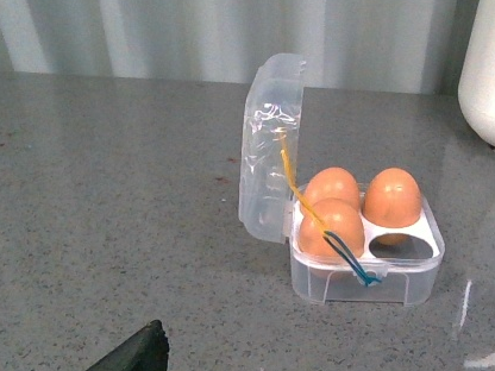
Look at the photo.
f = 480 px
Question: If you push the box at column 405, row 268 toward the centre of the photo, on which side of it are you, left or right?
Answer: right

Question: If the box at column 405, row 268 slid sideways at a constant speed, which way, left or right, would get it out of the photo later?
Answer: left

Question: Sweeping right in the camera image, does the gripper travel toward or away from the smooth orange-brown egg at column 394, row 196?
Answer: toward

